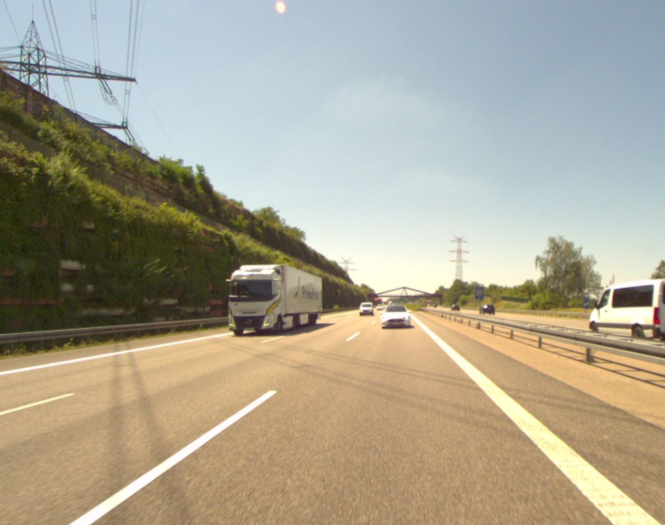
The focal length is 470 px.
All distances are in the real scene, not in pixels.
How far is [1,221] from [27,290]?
10.2 feet

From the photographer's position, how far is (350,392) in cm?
863

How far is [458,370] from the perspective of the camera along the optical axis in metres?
10.5

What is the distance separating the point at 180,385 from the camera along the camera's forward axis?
34.4 feet

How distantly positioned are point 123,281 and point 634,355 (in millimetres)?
28722

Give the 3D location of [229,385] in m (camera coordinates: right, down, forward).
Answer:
(-2.10, 2.65, 10.10)

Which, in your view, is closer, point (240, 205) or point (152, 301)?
point (152, 301)

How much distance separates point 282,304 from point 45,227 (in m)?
11.9

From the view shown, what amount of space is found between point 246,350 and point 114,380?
21.6 feet

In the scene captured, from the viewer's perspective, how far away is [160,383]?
1085 centimetres

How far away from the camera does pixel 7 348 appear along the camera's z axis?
63.9 ft

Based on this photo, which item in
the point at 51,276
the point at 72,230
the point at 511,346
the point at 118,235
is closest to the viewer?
the point at 511,346

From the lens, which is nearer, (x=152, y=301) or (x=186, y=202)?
(x=152, y=301)

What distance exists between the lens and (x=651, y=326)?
13.8m

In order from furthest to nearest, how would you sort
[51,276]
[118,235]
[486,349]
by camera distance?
[118,235] → [51,276] → [486,349]

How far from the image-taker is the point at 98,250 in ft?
94.7

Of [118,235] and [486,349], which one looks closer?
[486,349]

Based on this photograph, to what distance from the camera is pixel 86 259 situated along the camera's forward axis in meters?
27.4

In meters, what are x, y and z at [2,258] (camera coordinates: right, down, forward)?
(-13.59, 0.01, 22.09)

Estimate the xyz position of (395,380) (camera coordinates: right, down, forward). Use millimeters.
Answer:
(1420, 2546, 9700)

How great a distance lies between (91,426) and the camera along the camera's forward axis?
7.11 meters

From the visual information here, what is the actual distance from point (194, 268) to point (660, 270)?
244ft

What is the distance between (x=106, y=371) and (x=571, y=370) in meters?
11.9
